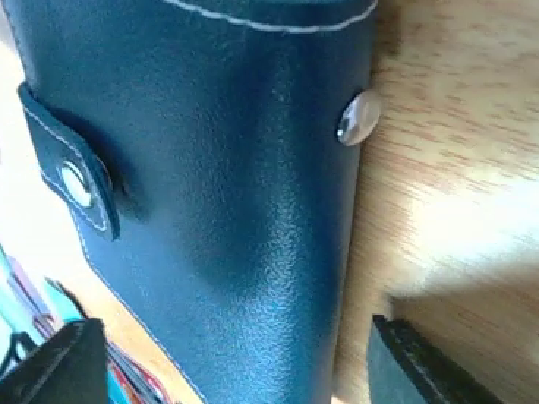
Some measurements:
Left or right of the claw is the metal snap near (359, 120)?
right

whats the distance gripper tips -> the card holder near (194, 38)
approximately 5.7 centimeters

